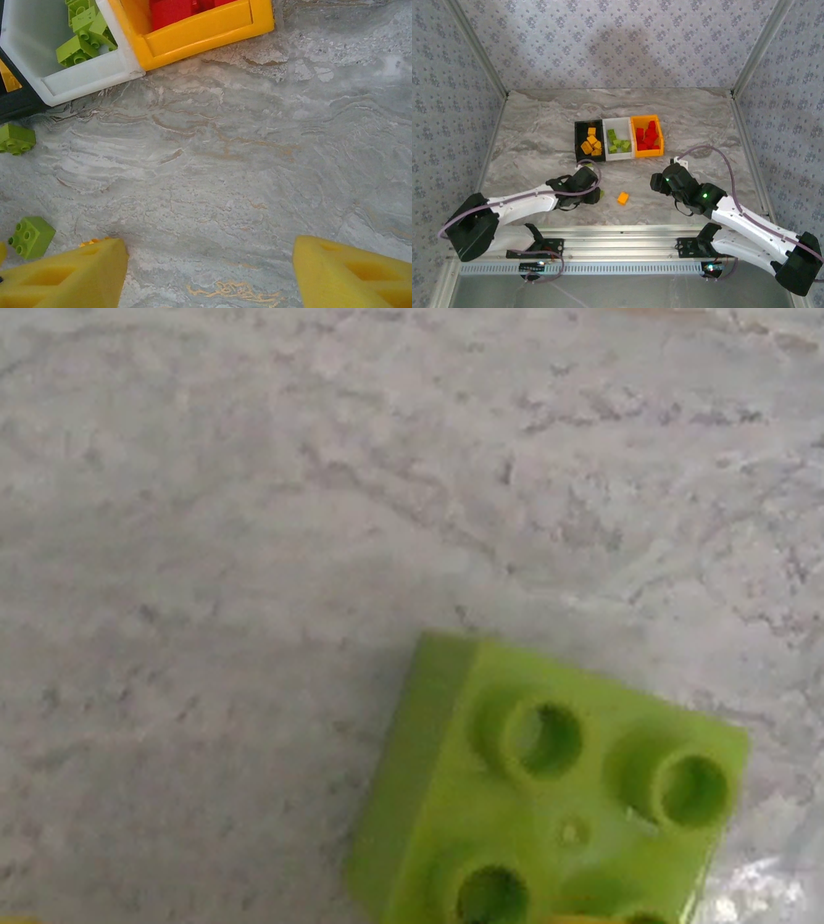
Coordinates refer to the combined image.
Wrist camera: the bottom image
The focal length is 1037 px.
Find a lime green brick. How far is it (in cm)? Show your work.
Pixel: (540, 796)
Edge pixels: (377, 767), (704, 877)
Size in pixels = √((704 - 377)² + (877 - 767)²) = 345 px
Real size ≈ 3.6 cm
Distance from the camera = focal length × real size / size in pixels = 1037 × 3.6 / 345 = 10.8 cm
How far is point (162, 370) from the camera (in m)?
0.116
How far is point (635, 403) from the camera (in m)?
0.124
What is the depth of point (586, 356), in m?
0.123
